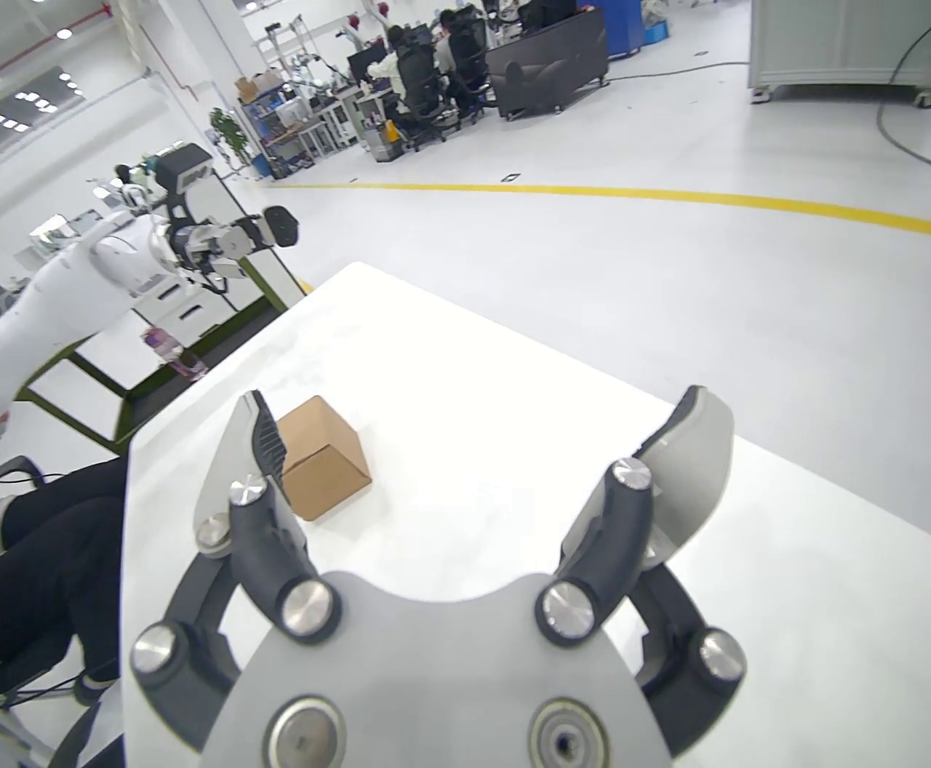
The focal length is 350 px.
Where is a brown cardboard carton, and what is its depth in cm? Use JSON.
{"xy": [324, 462], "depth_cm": 33.9}
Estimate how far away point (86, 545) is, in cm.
54.4
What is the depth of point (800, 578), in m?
0.198
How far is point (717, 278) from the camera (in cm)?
116.2
